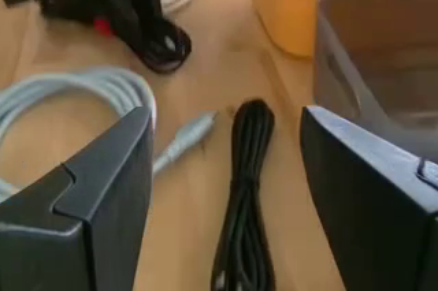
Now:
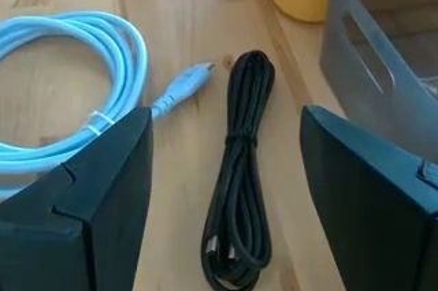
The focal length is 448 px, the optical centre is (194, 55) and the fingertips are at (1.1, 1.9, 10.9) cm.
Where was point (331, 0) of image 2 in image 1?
[317, 41]
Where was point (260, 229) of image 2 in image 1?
[264, 265]
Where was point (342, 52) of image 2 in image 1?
[329, 89]
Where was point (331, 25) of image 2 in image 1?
[319, 65]
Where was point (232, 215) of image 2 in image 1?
[237, 252]
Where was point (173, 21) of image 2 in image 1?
[179, 73]
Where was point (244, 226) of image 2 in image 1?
[249, 262]
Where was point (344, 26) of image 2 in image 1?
[328, 65]
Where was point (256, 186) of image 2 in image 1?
[260, 226]
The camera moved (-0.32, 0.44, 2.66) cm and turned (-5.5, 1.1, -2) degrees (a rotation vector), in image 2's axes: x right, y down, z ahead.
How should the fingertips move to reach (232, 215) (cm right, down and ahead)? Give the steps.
In image 1: (237, 252)
Lens distortion: small, but the point shifts too little to triangulate reliably
Estimated depth ≈ 21.8 cm
Right of the camera = (x - centre x) · depth / focal length = (232 - 194) · 21.8 / 448 = 1.8 cm
Down from the camera = (y - centre y) · depth / focal length = (215 - 55) · 21.8 / 448 = 7.8 cm
From the fingertips = (right, down, depth) - fingertips = (1.8, 7.8, 21.8) - (1.1, 1.9, 10.9) = (0.7, 5.9, 10.9) cm
Between the fingers? no
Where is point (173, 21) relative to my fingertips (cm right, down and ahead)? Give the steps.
In image 1: (179, 73)
Lens distortion: small
Corrected for the turn = (179, 73) rotated by (5.5, -1.1, 2) degrees = (170, 29)
Shift in y = 29 - 21 = 8 px, too small to triangulate
Estimated depth ≈ 34.7 cm
Right of the camera = (x - centre x) · depth / focal length = (173 - 194) · 34.7 / 448 = -1.6 cm
Down from the camera = (y - centre y) · depth / focal length = (21 - 55) · 34.7 / 448 = -2.6 cm
From the fingertips = (right, down, depth) - fingertips = (-1.6, -2.6, 34.7) - (1.1, 1.9, 10.9) = (-2.7, -4.5, 23.8) cm
Between the fingers? no
